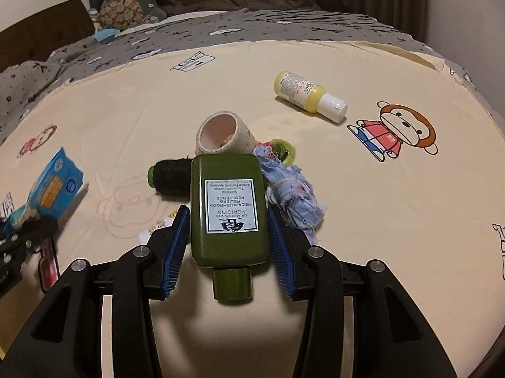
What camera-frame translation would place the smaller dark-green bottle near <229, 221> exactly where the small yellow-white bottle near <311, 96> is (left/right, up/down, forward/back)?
0.082 m right, 0.093 m up, 0.090 m forward
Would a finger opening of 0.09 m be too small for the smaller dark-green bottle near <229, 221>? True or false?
false
